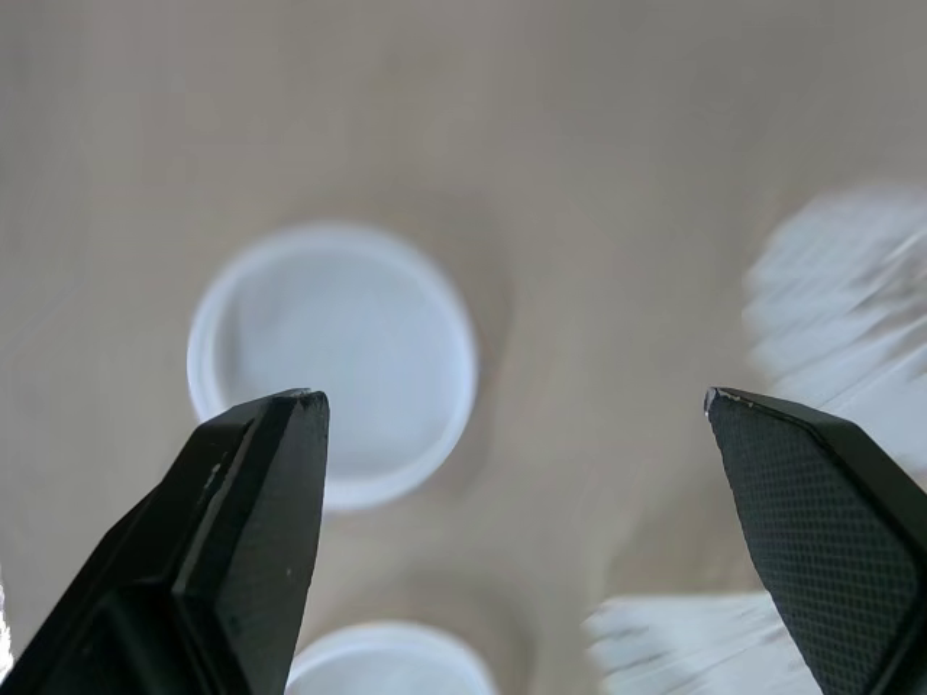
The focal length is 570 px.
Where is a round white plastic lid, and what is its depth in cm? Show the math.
Location: (329, 307)
Edges: (221, 271), (456, 440)
Span in the image = sqrt((456 - 221)^2 + (440 - 271)^2) = 289 px
Actual span: about 6.4 cm
Distance = focal length * actual span / span in the image = 570 * 6.4 / 289 = 12.6 cm
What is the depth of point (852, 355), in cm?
14.0
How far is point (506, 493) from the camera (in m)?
0.134
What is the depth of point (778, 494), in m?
0.082
